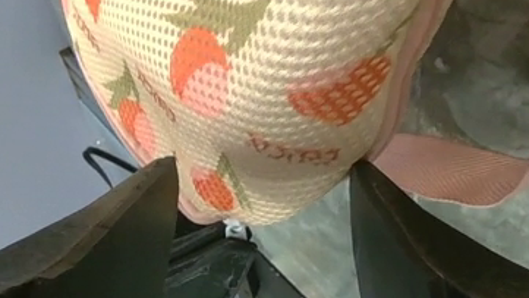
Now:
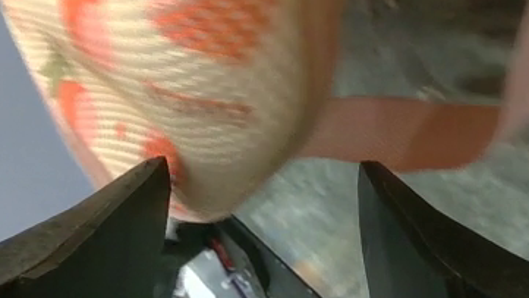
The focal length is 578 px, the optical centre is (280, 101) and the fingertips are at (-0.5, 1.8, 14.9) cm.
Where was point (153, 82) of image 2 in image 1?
[259, 136]
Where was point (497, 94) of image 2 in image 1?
[524, 150]
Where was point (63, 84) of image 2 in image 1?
[126, 102]
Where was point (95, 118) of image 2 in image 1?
[153, 136]
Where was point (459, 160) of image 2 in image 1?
[482, 200]
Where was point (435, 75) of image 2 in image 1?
[469, 127]
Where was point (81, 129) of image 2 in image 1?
[141, 140]
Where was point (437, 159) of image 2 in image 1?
[464, 197]
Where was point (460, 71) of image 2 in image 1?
[493, 127]
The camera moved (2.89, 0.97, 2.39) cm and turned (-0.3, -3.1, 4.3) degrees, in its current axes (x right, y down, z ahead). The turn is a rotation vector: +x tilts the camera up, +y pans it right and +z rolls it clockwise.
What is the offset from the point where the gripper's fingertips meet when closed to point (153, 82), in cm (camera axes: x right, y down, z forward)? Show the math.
In image 1: (259, 136)
Lens distortion: small
Without the rotation = (259, 136) rotated by (0.3, 3.1, -4.3) degrees = (293, 133)
Disparity in x = 293 - 153 = 140 px
Pixels from centre = 293 - 280 = 13 px
Depth = (focal length * move right - pixels from centre * move ahead) / disparity = (578 * 2.89 - 13 * 2.39) / 140 = (1670.42 - 31.07) / 140 = 1639.35 / 140 = 11.7 cm
Right of the camera = (x - centre x) * depth / focal length = (153 - 280) * 11.7 / 578 = -2.6 cm
Down from the camera = (y - centre y) * depth / focal length = (82 - 101) * 11.7 / 578 = -0.4 cm
From the fingertips = (right, down, depth) - fingertips = (-2.6, -0.4, 11.7) - (-0.5, 1.8, 14.9) = (-2.1, -2.2, -3.2) cm
Between the fingers? no
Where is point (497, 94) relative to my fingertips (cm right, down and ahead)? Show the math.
In image 1: (524, 150)
Lens distortion: small
Without the rotation = (524, 150) rotated by (0.3, 3.1, -4.3) degrees = (565, 128)
Disparity in x = 565 - 497 = 68 px
Pixels from centre = 565 - 280 = 285 px
Depth = (focal length * move right - pixels from centre * move ahead) / disparity = (578 * 2.89 - 285 * 2.39) / 68 = (1670.42 - 681.15) / 68 = 989.27 / 68 = 14.5 cm
Right of the camera = (x - centre x) * depth / focal length = (497 - 280) * 14.5 / 578 = 5.4 cm
Down from the camera = (y - centre y) * depth / focal length = (94 - 101) * 14.5 / 578 = -0.2 cm
From the fingertips = (right, down, depth) - fingertips = (5.4, -0.2, 14.5) - (-0.5, 1.8, 14.9) = (5.9, -2.0, -0.4) cm
Between the fingers? no
